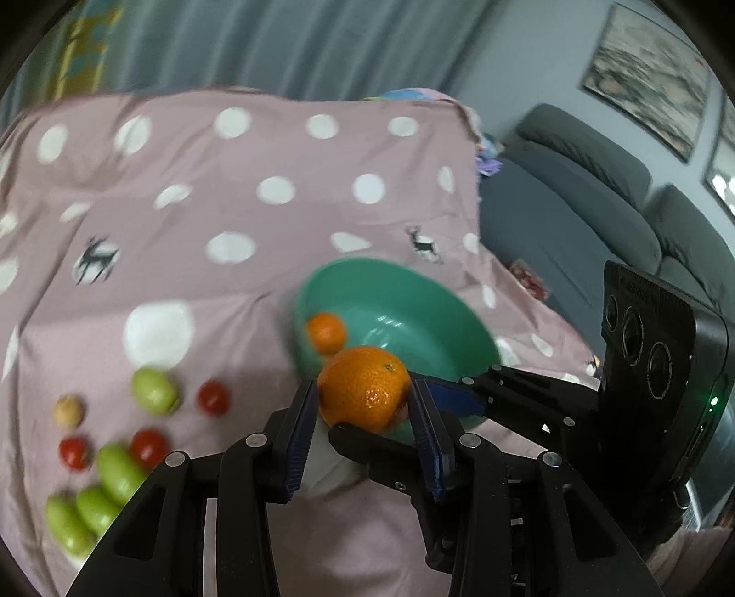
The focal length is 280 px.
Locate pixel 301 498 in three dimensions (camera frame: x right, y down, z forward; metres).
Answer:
(-0.046, 0.132, 0.167)

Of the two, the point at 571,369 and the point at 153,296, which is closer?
the point at 153,296

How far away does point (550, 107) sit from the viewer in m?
0.725

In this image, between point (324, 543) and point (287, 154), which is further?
point (287, 154)

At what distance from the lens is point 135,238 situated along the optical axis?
0.938 ft

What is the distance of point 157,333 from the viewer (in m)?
0.205

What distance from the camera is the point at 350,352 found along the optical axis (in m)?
0.130

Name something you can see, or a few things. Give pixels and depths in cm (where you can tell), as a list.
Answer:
- green bowl (414, 303): 33.7 cm
- pink dotted cloth (253, 221): 41.0 cm
- large orange (365, 388): 11.5 cm
- grey sofa (597, 193)
- small pale fruit (69, 411)

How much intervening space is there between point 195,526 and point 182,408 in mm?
171

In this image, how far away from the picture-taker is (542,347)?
1.765 feet

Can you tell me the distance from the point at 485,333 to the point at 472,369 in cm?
4.3

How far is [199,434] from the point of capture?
17.8 cm

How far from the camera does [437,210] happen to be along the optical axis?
604mm

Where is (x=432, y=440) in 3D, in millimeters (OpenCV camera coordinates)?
(21, 39, 79)

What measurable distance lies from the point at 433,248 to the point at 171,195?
53.7 centimetres

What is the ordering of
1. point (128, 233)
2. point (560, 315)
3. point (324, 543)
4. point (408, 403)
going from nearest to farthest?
point (408, 403)
point (324, 543)
point (128, 233)
point (560, 315)

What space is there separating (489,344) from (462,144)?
0.563 m

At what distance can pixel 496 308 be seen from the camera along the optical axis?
0.572m
